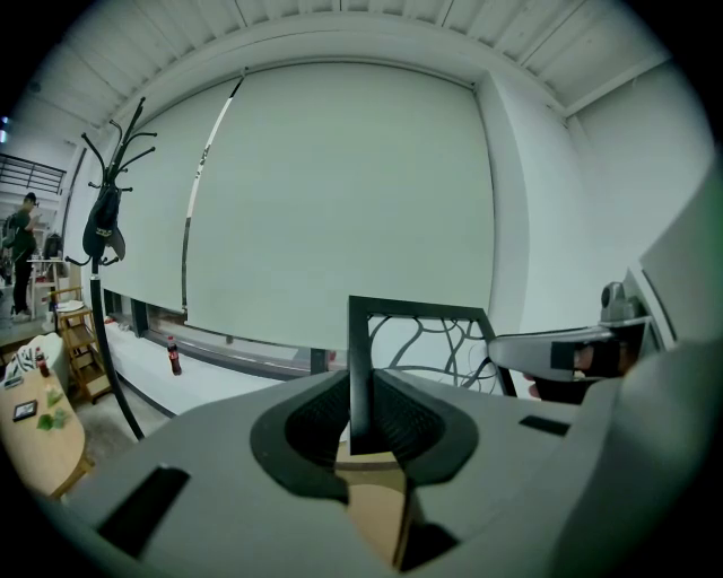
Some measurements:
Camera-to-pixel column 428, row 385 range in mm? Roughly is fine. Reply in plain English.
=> I'd say 79 millimeters.
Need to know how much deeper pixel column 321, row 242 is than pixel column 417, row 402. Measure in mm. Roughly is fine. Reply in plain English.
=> 669 millimeters more distance.
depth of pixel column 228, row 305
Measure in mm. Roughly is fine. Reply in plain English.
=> Around 737 millimeters.
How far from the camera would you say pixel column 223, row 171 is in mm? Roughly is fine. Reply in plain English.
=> Pixel column 223, row 171 sits about 667 millimeters away.
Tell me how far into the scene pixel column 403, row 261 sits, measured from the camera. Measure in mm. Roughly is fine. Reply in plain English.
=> Maybe 760 millimeters.
